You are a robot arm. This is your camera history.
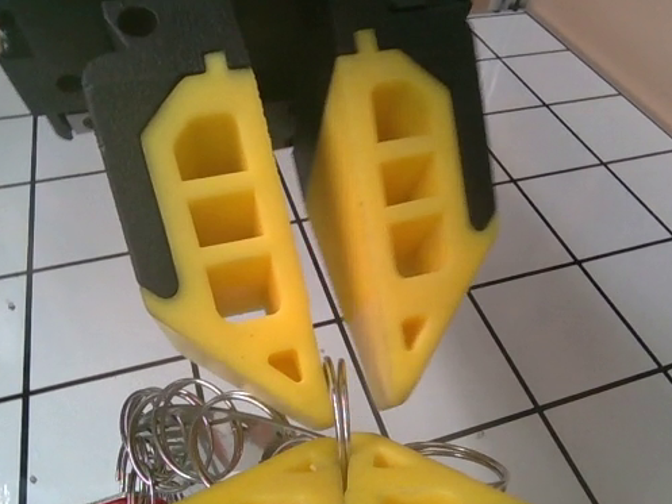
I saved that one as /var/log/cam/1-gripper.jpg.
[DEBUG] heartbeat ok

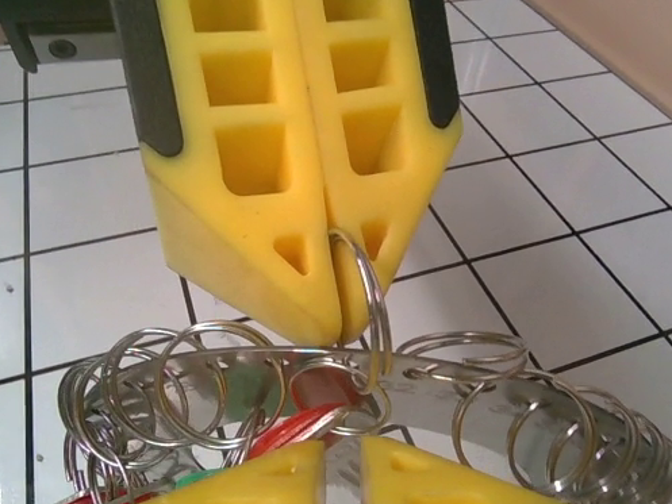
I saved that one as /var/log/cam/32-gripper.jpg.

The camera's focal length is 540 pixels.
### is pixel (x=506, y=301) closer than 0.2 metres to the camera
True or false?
False.

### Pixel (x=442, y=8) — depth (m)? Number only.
0.088

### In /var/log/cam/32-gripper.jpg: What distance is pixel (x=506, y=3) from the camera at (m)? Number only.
0.704

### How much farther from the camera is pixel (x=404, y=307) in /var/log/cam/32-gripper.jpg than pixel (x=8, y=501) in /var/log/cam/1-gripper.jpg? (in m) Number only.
0.089

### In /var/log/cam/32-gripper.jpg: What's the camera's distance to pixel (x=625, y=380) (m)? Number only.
0.337

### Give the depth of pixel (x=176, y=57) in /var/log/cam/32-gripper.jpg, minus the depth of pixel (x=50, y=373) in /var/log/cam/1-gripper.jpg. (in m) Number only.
-0.250

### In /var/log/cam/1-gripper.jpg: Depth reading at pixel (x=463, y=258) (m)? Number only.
0.098

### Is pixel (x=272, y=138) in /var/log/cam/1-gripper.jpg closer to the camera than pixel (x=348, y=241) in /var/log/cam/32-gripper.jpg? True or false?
False.

